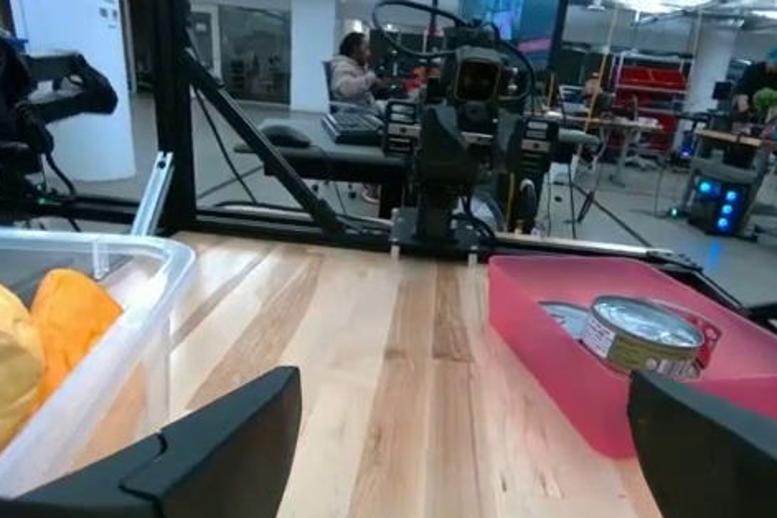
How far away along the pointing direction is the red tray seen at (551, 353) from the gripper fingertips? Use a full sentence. The fingertips would draw level with the red tray after a forward move of 29.7 cm.
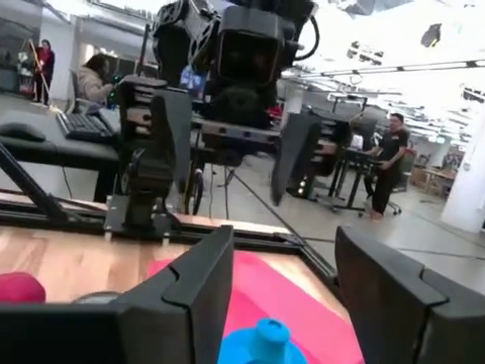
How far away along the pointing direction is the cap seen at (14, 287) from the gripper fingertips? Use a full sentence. The fingertips would draw level with the cap seen at (14, 287) after a forward move of 18.7 cm.
